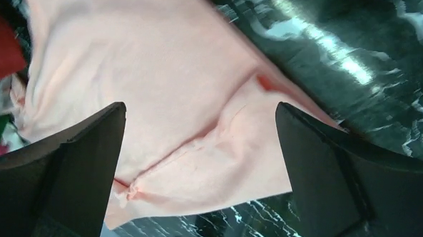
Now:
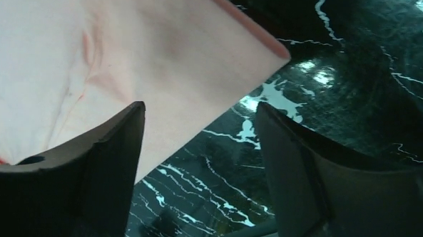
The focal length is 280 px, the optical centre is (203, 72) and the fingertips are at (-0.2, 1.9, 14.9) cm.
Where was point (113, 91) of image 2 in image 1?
[229, 151]
